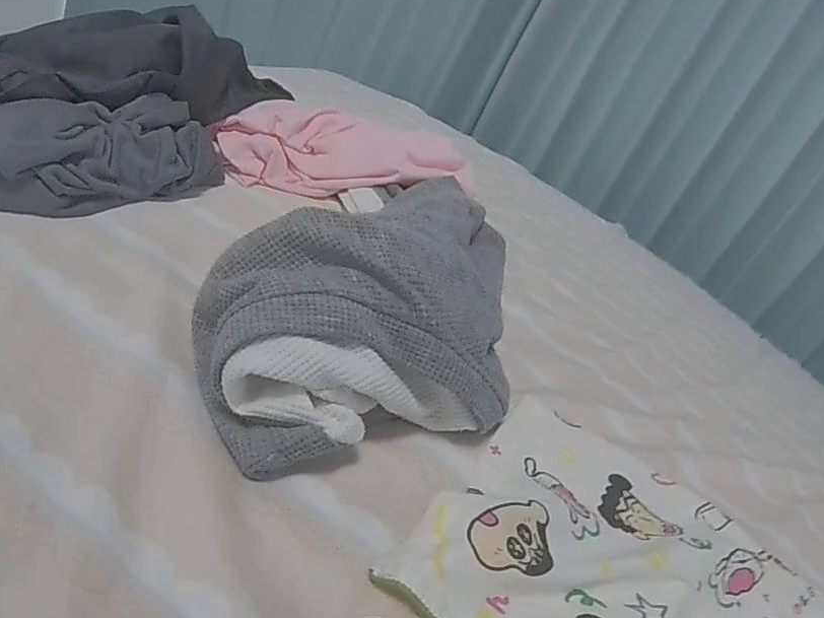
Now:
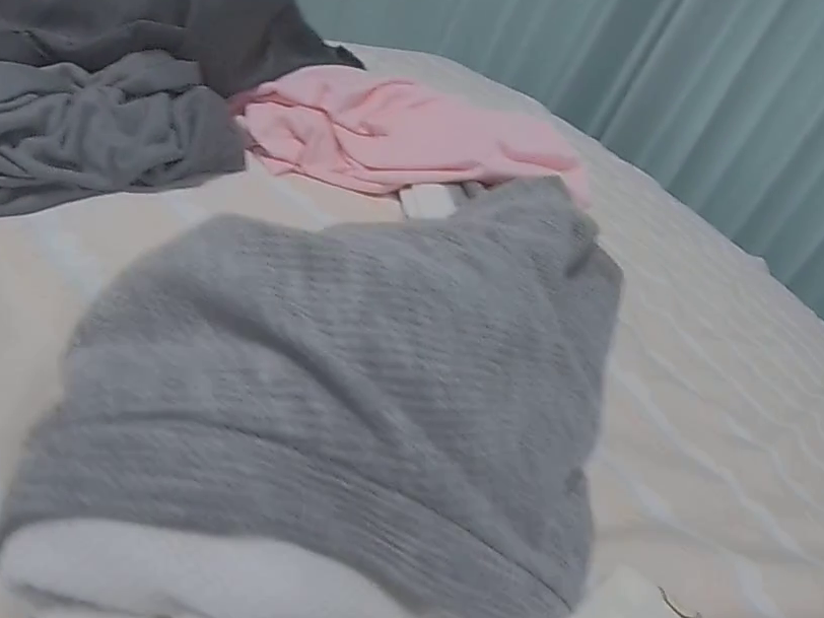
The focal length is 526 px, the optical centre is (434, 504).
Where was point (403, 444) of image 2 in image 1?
[419, 307]
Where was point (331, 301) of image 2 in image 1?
[375, 246]
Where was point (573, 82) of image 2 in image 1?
[447, 79]
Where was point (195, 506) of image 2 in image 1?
[337, 331]
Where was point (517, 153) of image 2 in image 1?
[421, 161]
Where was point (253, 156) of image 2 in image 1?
[228, 172]
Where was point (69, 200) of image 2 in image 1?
[114, 205]
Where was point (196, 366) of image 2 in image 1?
[321, 274]
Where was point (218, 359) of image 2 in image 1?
[330, 272]
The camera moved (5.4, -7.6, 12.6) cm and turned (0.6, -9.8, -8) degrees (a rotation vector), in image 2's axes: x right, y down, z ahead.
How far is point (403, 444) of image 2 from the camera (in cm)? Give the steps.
In image 1: (419, 307)
Lens distortion: small
Corrected for the turn = (419, 307) rotated by (-0.6, 9.8, 8) degrees = (537, 317)
Shift in x = 537 − 403 = 134 px
Pixels from centre = 537 − 434 = 103 px
Depth = (focal length × move right − pixels from centre × move ahead) ÷ shift = (526 × 5.4 − 103 × 12.6) ÷ 134 = (2840.4 − 1297.8) ÷ 134 = 1542.6 ÷ 134 = 11.5 cm
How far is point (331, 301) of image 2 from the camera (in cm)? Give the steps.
In image 1: (375, 246)
Lens distortion: too large to triangulate
Estimated depth ≈ 11.6 cm
